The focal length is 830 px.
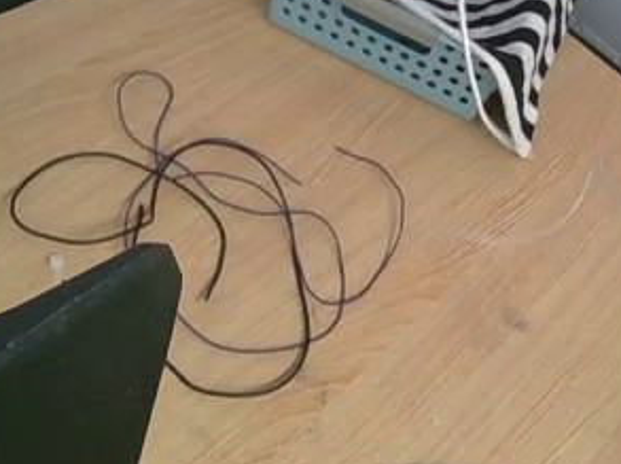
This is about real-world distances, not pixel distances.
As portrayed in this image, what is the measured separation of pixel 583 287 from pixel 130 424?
1.753ft

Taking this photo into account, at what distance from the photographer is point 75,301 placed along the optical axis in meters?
0.117

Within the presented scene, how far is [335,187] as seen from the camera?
615 mm

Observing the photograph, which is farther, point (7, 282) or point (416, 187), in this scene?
point (416, 187)

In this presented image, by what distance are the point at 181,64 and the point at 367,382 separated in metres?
0.282

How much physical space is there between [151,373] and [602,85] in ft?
2.259

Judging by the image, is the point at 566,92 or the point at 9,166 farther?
the point at 566,92

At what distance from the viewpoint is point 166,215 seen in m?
0.571

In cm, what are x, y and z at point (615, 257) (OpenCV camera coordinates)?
(24.2, 2.0, 63.6)

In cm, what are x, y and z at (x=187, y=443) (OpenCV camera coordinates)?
(-6.8, 12.0, 49.5)

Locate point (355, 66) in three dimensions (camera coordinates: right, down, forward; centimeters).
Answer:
(3.8, -13.8, 68.3)

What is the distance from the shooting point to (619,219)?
658mm

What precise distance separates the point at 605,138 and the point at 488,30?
15.0 cm

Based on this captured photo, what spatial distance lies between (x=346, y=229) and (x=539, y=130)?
21.3 cm

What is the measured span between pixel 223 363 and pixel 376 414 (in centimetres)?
10.0

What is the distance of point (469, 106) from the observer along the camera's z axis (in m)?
0.664

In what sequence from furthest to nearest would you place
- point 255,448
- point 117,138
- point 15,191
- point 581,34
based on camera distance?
point 581,34 > point 117,138 > point 15,191 > point 255,448

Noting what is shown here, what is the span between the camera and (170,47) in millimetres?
650

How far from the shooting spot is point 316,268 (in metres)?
0.575

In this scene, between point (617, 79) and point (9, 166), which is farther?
point (617, 79)

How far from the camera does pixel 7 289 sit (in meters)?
0.522

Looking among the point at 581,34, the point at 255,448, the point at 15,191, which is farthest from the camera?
the point at 581,34

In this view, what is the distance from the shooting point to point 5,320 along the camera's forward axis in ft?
0.365
